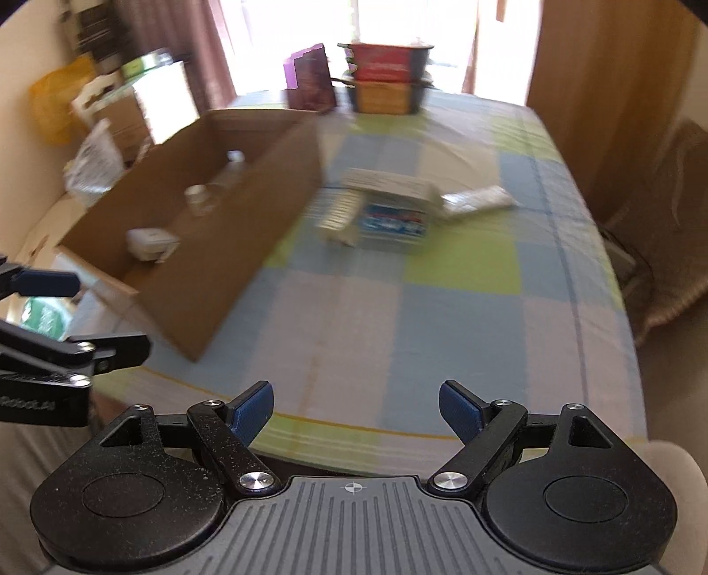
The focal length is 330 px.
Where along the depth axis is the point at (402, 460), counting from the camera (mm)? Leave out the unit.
273
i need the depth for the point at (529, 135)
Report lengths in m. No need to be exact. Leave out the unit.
0.57
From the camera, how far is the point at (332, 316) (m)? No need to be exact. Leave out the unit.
0.36
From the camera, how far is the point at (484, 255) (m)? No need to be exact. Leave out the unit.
0.39
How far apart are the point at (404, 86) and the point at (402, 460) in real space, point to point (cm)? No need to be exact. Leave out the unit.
63
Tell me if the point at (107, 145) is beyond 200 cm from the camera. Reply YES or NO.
NO.
